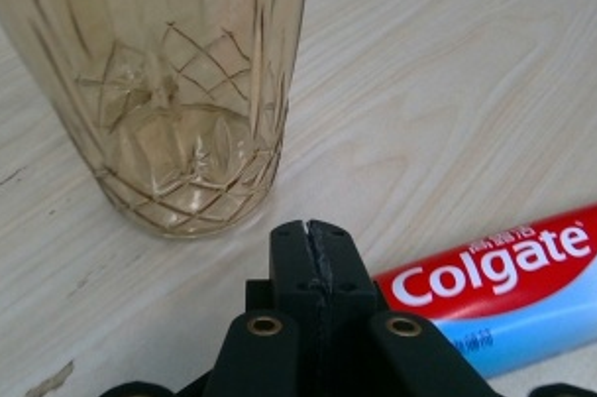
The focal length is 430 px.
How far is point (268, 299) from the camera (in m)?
0.089
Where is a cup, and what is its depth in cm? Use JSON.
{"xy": [160, 65], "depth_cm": 10.2}
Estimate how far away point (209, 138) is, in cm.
12.4
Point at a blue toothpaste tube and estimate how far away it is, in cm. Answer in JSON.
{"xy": [574, 276], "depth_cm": 12.7}
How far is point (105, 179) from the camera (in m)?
0.136
